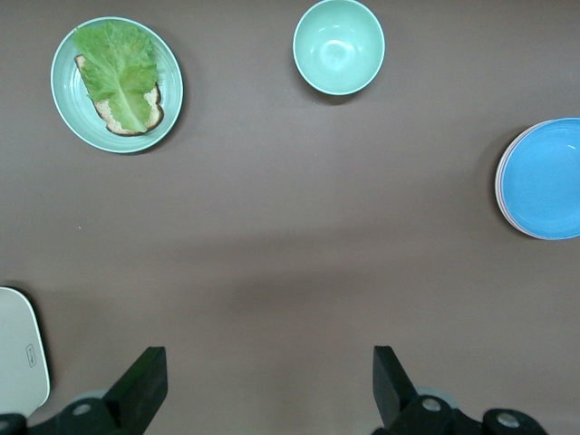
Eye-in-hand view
nearer the camera, point (308, 367) or the green bowl seen at (340, 46): The green bowl seen at (340, 46).
sensor-to-point (31, 196) distance: 58.2cm.
estimated depth of point (476, 141): 58.9cm.
point (451, 135) z distance from camera: 58.6cm.
measured depth of point (223, 325): 62.8cm.
straight-line distance point (308, 367) to the green bowl seen at (340, 46): 55.5cm.
